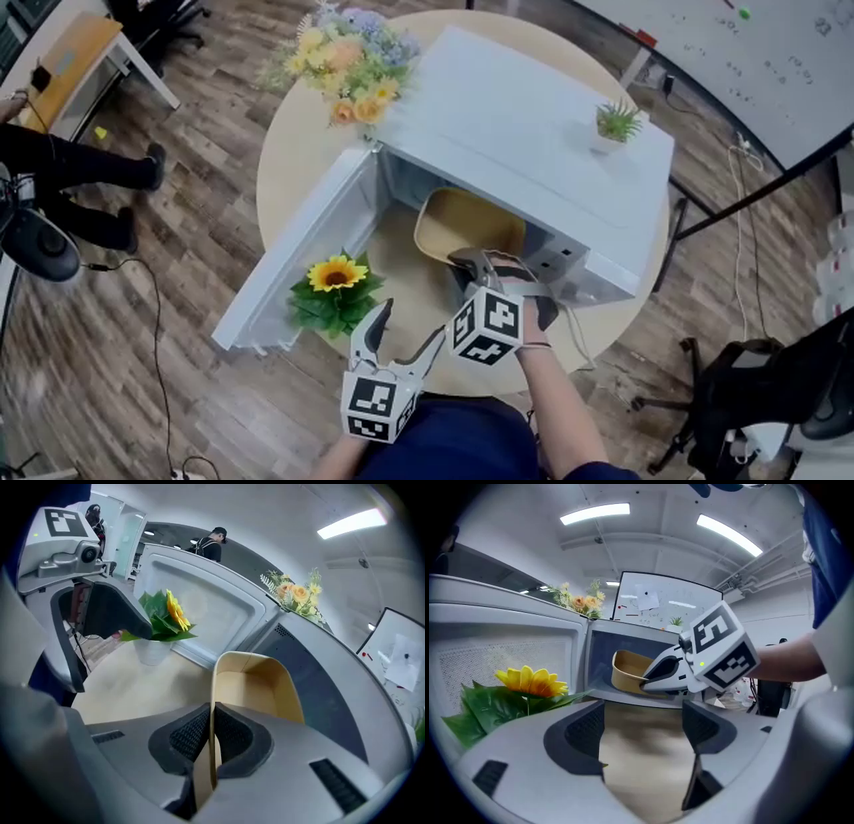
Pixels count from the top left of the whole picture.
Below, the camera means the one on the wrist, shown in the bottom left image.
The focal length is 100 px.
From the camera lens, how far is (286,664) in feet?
0.866

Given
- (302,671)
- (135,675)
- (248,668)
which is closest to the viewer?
(248,668)

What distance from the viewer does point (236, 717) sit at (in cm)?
7.1

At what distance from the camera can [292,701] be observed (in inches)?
4.72

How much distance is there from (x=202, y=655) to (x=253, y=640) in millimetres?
142

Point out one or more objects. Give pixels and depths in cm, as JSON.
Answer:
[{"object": "microwave door", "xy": [199, 617], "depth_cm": 23.0}]

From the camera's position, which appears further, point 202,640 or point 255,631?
point 202,640

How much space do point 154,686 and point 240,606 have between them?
257mm

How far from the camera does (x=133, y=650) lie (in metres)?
0.236

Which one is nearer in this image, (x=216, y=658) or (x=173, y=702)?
(x=173, y=702)

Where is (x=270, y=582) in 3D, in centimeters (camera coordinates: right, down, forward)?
(13.9, -17.2, 19.1)

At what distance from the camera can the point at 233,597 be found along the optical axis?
18.5 centimetres

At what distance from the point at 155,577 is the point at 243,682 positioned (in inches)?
11.73

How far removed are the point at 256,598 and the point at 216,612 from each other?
0.292 ft

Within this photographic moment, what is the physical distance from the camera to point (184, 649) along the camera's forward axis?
0.282 m

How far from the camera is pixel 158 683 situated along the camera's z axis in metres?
0.212

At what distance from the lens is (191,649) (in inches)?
10.97

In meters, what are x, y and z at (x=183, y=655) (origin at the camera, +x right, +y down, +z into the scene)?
(-0.089, 0.005, 0.298)
